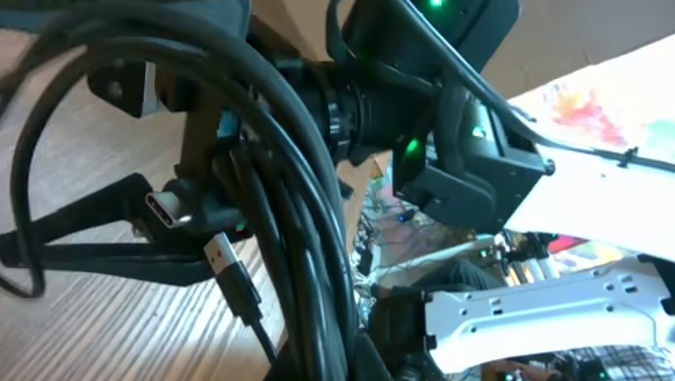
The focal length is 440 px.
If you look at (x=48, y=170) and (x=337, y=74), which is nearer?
(x=337, y=74)

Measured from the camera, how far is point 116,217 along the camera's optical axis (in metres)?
0.22

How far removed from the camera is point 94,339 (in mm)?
307

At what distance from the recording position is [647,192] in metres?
0.26

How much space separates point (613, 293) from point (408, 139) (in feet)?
0.77

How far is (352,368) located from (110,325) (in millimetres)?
308

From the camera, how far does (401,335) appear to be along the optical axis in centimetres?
41.4

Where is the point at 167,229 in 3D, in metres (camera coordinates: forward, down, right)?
(0.203, 0.018, -0.079)

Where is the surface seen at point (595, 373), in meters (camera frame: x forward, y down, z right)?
(1.417, 0.592, 0.837)

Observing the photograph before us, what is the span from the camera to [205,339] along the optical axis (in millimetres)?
393

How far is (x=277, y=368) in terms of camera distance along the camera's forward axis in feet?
0.24

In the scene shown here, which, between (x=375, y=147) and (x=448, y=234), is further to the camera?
(x=448, y=234)

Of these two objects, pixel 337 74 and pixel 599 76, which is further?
pixel 599 76

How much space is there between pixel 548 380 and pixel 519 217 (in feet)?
4.95

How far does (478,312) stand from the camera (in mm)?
392

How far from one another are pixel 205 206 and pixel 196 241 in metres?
0.03

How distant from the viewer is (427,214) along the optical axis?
0.816 feet

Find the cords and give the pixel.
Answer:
[295, 178]
